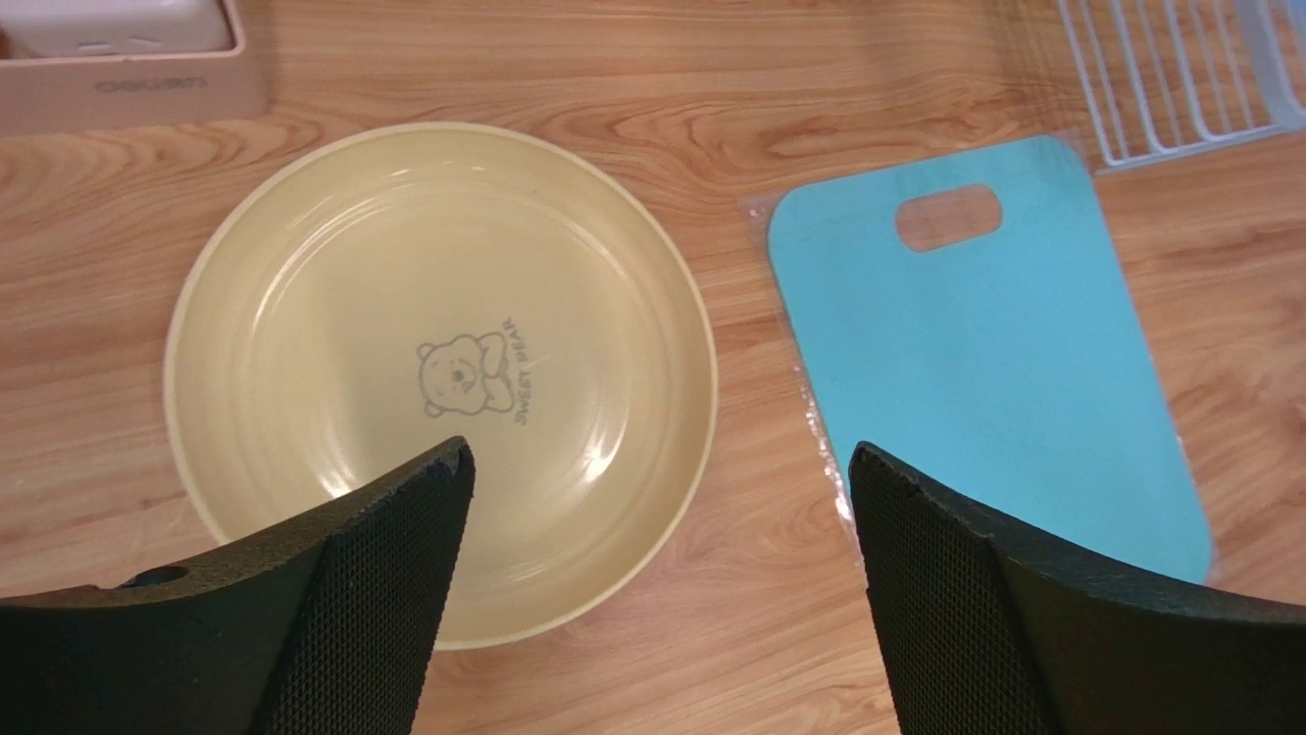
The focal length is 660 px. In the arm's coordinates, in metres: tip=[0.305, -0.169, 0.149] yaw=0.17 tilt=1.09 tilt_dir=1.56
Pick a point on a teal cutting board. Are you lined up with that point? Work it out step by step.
Teal cutting board: pixel (997, 352)
Spot straight below the gripper: (549, 475)
Offset right in the image ≈ 0.254 m
Offset up in the image ≈ 0.075 m
Image right, in the arm's axes = (cos(yaw), sin(yaw)) = (cos(0.17), sin(0.17)) = (0.986, 0.169)
Image up, in the arm's axes = (-sin(yaw), cos(yaw)) = (-0.169, 0.986)
Move = offset right × image right + offset up × image up = 0.254 × (0.986, 0.169) + 0.075 × (-0.169, 0.986) = (0.238, 0.117) m
Target = tip + move = (0.305, -0.169) + (0.238, 0.117) = (0.543, -0.052) m
Distance to move = √(0.238² + 0.117²) = 0.265 m
Lined up (within 0.02 m)? 0.265 ≥ 0.02, so no
